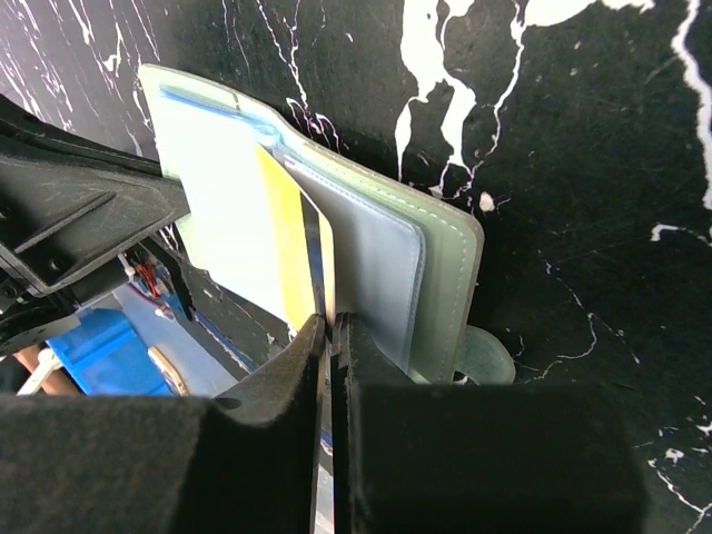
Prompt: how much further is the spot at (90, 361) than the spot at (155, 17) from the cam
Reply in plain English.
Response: The gap is 533 millimetres.

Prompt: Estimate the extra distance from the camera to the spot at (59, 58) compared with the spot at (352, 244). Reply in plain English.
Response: The spot at (59, 58) is farther by 136 millimetres.

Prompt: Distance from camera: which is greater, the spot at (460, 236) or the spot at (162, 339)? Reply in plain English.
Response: Probably the spot at (162, 339).

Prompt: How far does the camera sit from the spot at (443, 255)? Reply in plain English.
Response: About 110 millimetres from the camera.

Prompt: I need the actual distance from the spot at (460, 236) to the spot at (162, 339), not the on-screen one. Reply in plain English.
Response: Roughly 567 millimetres in a straight line.

